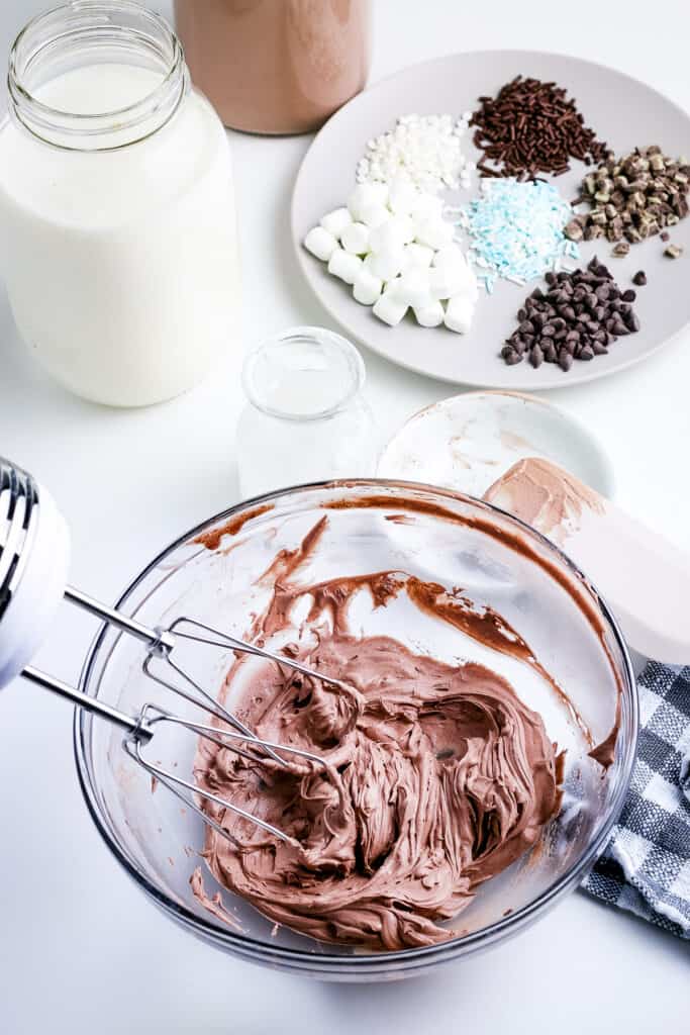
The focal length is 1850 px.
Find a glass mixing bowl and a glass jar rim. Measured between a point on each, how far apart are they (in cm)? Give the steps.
Glass mixing bowl: pixel (356, 551), depth ≈ 77.8 cm
Glass jar rim: pixel (316, 340), depth ≈ 82.5 cm
Difference across the image ≈ 9.5 cm
Depth difference = 82.5 - 77.8 = 4.7 cm
Total distance = sqrt(difference across the image^2 + depth difference^2) = sqrt(9.5^2 + 4.7^2) = 10.6 cm
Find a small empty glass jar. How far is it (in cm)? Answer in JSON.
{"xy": [303, 412], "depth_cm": 81.2}
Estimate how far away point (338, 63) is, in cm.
92.6
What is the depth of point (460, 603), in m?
0.775
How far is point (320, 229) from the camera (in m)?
0.903
